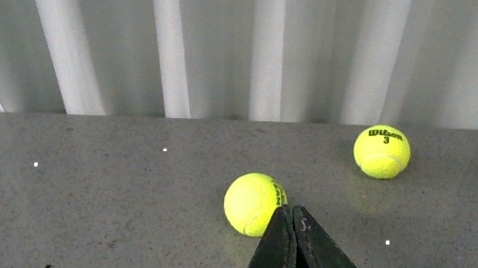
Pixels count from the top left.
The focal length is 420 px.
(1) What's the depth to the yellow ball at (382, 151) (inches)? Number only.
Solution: 20.2
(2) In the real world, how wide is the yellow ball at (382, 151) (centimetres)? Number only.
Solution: 6.7
